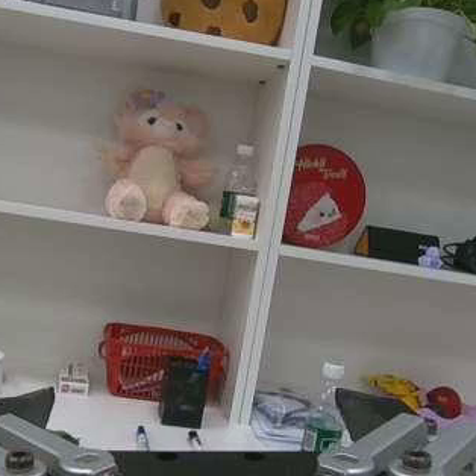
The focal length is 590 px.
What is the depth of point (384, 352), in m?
1.385
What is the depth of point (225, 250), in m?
1.323
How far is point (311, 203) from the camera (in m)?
1.252
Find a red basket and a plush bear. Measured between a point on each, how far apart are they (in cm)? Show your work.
Red basket: at (135, 350), depth ~ 113.7 cm
Plush bear: at (155, 164), depth ~ 116.7 cm
Gap in the image plane ~ 36.4 cm
Depth gap = 116.7 - 113.7 = 3.0 cm
Total distance = sqrt(gap in the image plane**2 + depth gap**2) = sqrt(36.4**2 + 3.0**2) = 36.5 cm
